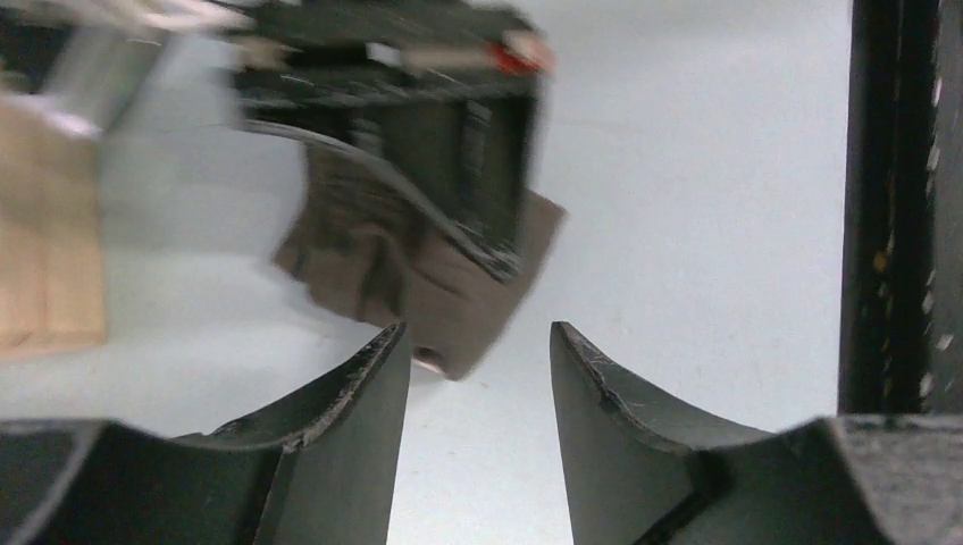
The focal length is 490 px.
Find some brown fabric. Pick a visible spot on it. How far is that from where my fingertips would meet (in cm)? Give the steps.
Where the fingertips would meet: at (479, 336), depth ≈ 14.9 cm
Brown fabric: at (379, 266), depth ≈ 22.8 cm
Ahead = object depth − fingertip depth = 22.8 − 14.9 = 7.9 cm
Right of the fingertips ≈ -4.7 cm
Down from the fingertips ≈ -2.2 cm
Total distance = √(ahead² + right² + down²) = √(7.9² + (-4.7)² + (-2.2)²) = 9.5 cm
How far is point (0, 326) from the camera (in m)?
0.206
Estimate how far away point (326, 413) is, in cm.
8.1
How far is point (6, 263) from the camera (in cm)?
21.3
